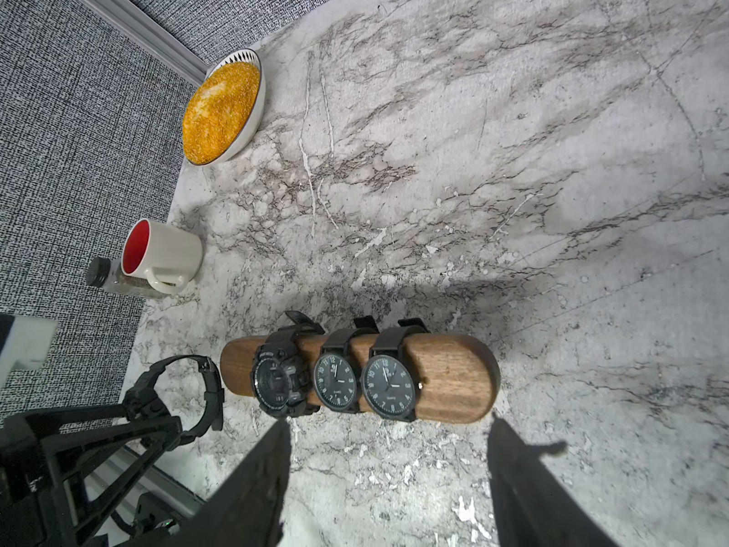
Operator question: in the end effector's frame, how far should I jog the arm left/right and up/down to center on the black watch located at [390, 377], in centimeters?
0.1 centimetres to the left / 6.4 centimetres down.

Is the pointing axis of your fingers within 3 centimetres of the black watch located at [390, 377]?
No.

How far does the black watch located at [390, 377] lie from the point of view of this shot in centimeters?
Around 20.2 centimetres.

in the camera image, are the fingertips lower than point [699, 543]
No.

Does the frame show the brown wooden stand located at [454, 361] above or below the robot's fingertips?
Above.

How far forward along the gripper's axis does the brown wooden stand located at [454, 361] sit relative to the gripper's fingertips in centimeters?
Around 8.3 centimetres.

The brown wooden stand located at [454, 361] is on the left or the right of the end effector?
Right.

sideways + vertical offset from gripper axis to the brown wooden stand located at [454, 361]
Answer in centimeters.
3.9 centimetres to the right / 4.6 centimetres down.

